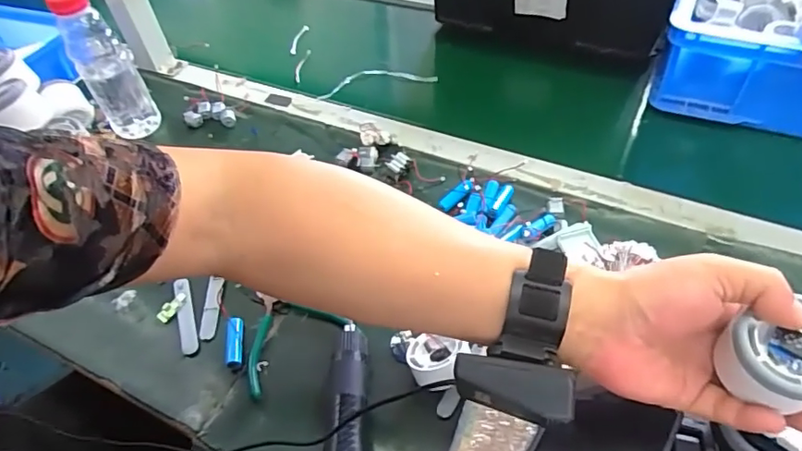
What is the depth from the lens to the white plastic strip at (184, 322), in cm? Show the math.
Edge pixels: (181, 279), (191, 356)
Physical size across the view ≈ 7.8 cm
Apparent size = √((191 − 181)² + (356 − 279)²) = 78 px
Focal length ≈ 530 px
Distance = focal length × physical size ÷ apparent size = 530 × 7.8 ÷ 78 = 53.0 cm
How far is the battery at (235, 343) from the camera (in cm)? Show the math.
Edge pixels: (235, 317), (233, 370)
Physical size across the view ≈ 5.0 cm
Apparent size = √((235 − 233)² + (370 − 317)²) = 53 px
Distance = focal length × physical size ÷ apparent size = 530 × 5.0 ÷ 53 = 50.0 cm
